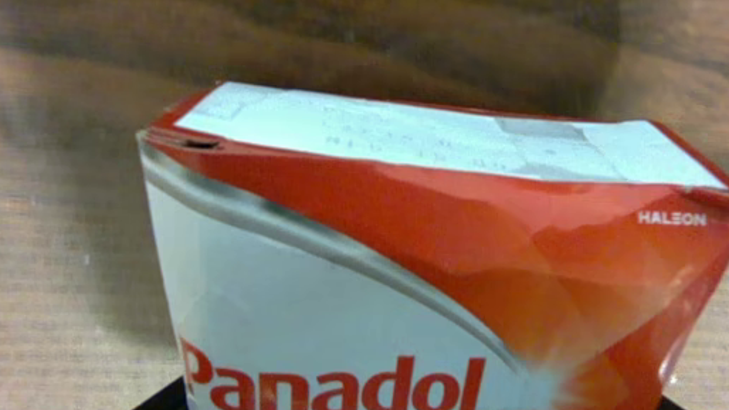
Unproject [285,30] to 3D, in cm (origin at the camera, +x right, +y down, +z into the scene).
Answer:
(-1.3, -2.8, 7.6)

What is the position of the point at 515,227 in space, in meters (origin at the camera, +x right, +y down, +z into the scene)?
(0.017, 0.003, 0.052)

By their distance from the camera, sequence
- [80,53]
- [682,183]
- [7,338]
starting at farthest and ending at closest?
[7,338] → [80,53] → [682,183]

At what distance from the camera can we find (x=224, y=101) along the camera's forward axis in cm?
6.5

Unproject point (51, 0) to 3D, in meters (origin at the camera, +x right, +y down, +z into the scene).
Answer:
(-0.048, -0.031, 0.073)

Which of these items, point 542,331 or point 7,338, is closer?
point 542,331

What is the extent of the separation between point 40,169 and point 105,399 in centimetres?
5.6

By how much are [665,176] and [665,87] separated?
0.130ft

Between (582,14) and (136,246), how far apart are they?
9.3cm

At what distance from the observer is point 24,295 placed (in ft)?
0.314

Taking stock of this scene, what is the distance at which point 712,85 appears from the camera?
8.3cm

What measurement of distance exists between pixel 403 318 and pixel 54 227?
0.237 ft

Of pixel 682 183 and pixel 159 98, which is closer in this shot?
pixel 682 183

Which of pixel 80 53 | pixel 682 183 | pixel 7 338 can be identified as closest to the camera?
pixel 682 183

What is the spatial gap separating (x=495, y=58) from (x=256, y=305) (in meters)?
0.057

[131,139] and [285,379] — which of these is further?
[131,139]

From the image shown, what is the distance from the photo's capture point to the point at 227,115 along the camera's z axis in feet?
0.200

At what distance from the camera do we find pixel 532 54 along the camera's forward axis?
3.09 inches

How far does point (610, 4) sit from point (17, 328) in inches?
5.13

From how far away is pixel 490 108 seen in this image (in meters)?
0.082

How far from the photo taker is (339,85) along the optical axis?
0.262 ft

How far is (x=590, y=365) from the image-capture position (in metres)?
0.058

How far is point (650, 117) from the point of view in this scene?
0.279 ft
